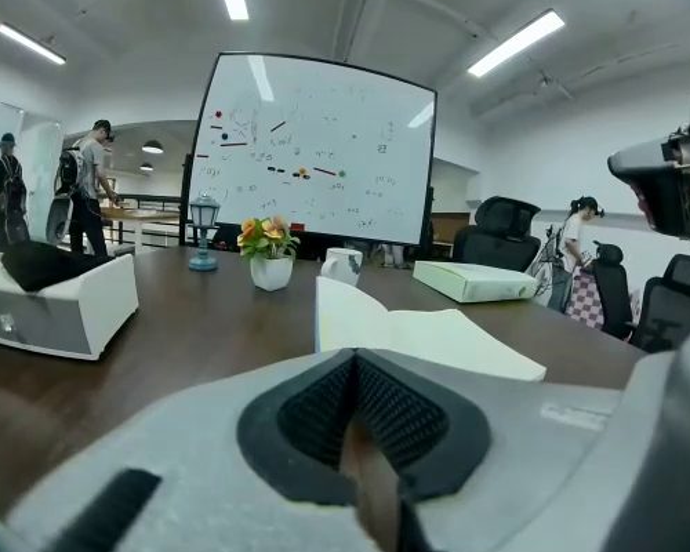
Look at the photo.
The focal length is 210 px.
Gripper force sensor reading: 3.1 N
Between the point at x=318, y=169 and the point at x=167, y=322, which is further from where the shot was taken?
point at x=318, y=169
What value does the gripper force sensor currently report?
The gripper force sensor reports 3.1 N.
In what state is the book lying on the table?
It is open.
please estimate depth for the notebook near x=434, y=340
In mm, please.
275
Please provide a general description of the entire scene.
The photo shows a dark table in a bright indoor room, holding several items including an open book, a mug, a potted flower and a small lantern. A large whiteboard covered in writing stands behind the table. People and office chairs are visible in the background, and part of the gripper fills the foreground.
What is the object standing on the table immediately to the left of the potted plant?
A blue lantern
